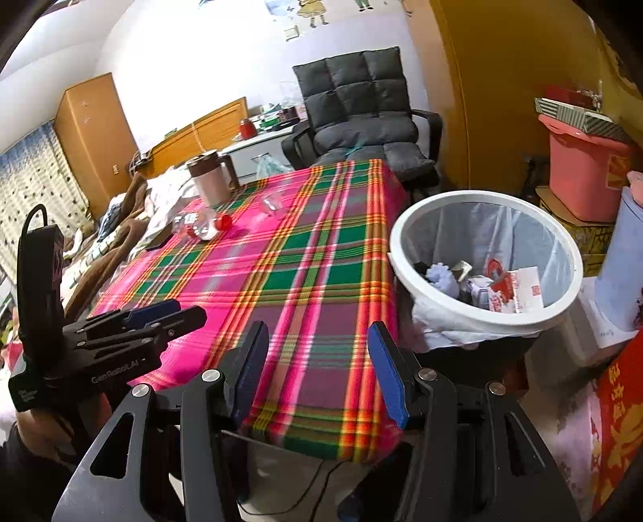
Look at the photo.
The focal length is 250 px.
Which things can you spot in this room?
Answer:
I can see a table with a plaid cloth, a clear plastic bottle, a tumbler-like container, a white trash bin, a black office chair, a bed and a pink bucket.
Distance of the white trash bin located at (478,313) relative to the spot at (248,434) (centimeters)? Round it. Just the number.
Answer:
20
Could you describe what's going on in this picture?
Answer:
Black gripper arms reach toward a table with a bright plaid cloth in a cluttered bedroom, with a lined trash bin on the right and a black office chair behind.
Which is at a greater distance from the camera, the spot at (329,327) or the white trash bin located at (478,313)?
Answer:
spot at (329,327)
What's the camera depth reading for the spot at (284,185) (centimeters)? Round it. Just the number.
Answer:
54
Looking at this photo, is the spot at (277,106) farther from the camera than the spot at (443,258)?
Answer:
Yep.
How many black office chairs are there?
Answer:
There is one black office chair.
